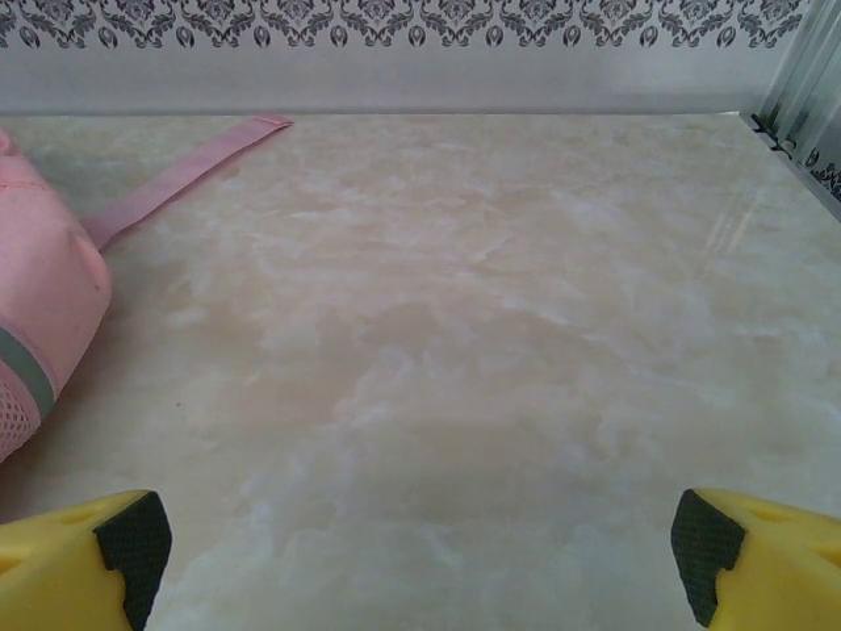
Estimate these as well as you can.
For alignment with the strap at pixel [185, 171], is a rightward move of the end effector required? No
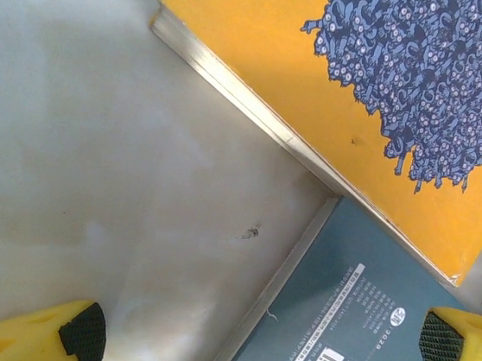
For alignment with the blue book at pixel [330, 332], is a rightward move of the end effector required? Yes
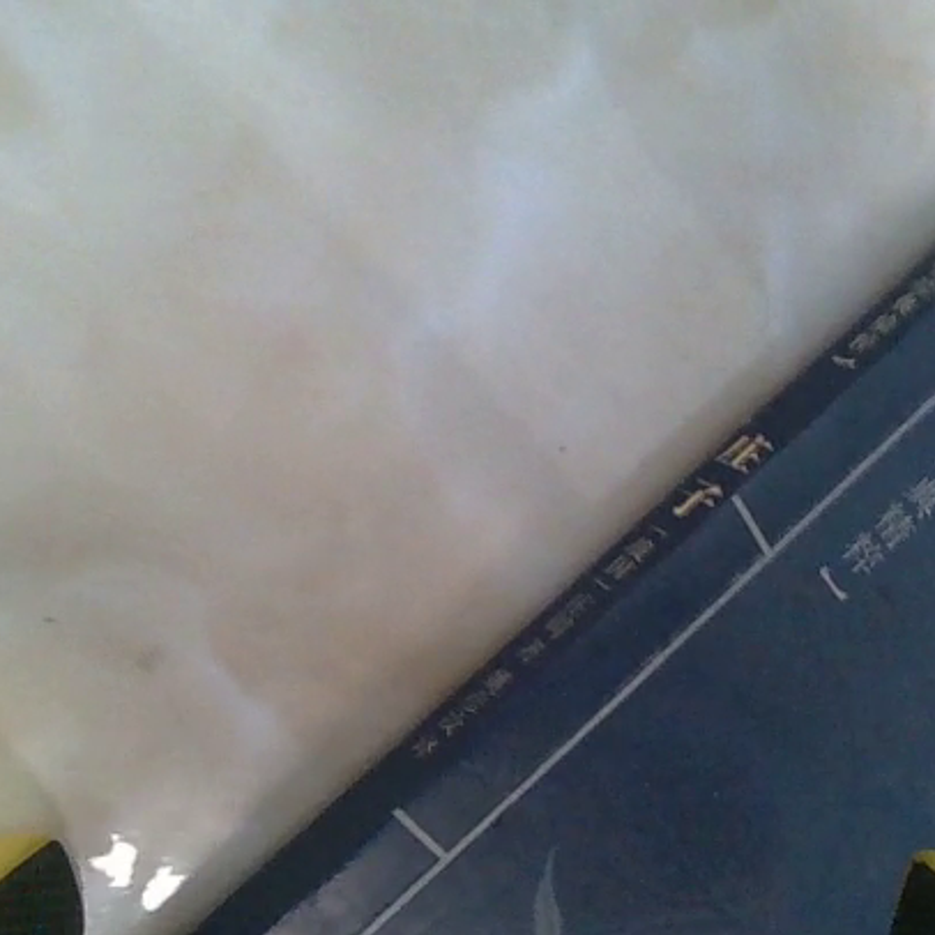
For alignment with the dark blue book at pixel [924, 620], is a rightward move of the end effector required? Yes
